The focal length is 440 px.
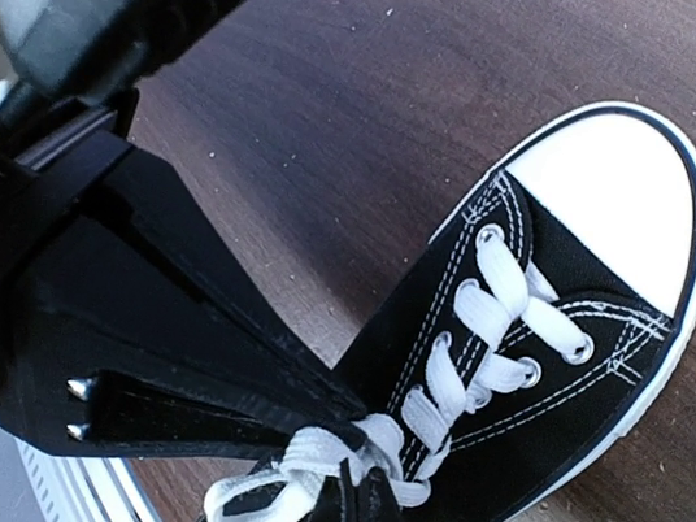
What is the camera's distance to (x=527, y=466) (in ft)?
0.372

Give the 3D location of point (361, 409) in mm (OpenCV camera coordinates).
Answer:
(3, 36, 102)

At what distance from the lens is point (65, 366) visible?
0.060 m

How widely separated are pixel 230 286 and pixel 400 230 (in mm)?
104

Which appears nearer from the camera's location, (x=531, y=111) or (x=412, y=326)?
(x=412, y=326)

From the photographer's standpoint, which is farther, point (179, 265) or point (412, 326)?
point (412, 326)

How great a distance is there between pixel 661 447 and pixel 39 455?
1.251 ft

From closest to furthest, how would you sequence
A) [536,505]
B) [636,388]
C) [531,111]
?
[636,388] < [536,505] < [531,111]

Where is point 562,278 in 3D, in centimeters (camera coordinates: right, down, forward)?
(6.0, 0.5, 11.3)

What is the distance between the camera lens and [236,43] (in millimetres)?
257

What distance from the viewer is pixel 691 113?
131mm

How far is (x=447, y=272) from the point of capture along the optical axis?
0.431 ft

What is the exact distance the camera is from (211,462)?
193 millimetres

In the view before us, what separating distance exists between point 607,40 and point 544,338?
5.42 inches

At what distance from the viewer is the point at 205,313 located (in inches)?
3.03

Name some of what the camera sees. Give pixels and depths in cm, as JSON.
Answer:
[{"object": "shoe", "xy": [538, 370], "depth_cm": 11.5}]

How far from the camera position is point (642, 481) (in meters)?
0.116

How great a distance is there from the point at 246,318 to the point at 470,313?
60mm
